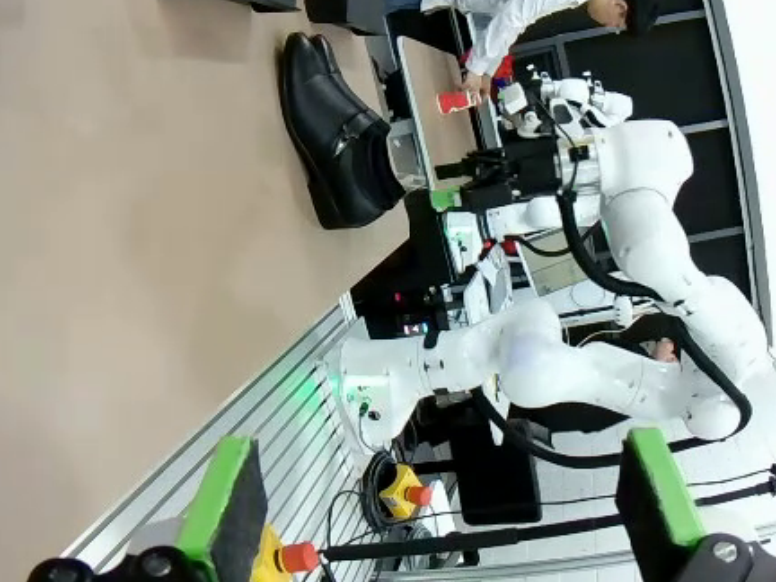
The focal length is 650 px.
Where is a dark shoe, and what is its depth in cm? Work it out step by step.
Position in the image: (336, 135)
Opposite edges: (306, 37), (369, 222)
Size in pixels = √((369 - 306)² + (222 - 37)²) = 195 px
Real size ≈ 26.2 cm
Depth = focal length × real size / size in pixels = 650 × 26.2 / 195 = 87.3 cm
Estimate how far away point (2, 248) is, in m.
0.343
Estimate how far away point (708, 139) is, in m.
4.172
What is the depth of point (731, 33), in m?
3.649
